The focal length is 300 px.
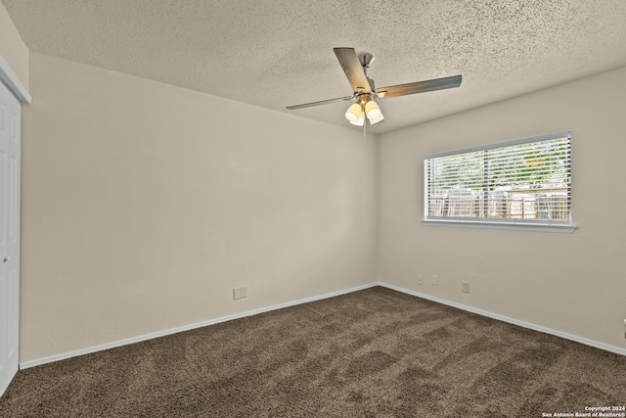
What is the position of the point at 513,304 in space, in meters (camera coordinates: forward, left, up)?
(3.23, -2.15, -1.03)

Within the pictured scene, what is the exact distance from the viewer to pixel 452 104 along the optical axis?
3395 millimetres

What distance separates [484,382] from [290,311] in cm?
208

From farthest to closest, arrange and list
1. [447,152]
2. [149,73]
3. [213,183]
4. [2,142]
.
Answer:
[447,152] → [213,183] → [149,73] → [2,142]

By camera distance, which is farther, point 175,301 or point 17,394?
point 175,301

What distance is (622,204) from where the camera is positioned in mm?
2545

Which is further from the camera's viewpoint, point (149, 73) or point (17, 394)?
point (149, 73)

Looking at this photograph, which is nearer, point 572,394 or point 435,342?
point 572,394

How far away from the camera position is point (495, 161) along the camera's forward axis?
3424 mm

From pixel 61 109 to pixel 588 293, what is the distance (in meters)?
4.81

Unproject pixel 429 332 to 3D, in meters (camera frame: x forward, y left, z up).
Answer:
(2.96, -1.15, -1.22)

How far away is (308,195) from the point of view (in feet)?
13.1

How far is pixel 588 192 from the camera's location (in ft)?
8.94

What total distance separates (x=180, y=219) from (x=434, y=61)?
8.91ft

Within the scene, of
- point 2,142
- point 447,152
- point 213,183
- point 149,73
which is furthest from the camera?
point 447,152

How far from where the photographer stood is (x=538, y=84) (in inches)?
113

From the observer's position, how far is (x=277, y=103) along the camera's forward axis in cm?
339

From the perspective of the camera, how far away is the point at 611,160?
2.60 m

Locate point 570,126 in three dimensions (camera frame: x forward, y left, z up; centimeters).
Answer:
(283, -243, 77)

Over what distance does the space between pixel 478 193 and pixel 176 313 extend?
11.9 feet

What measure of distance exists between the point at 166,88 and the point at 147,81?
6.7 inches

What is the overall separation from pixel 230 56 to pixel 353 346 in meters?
2.65

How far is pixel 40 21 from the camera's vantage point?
1.96 metres
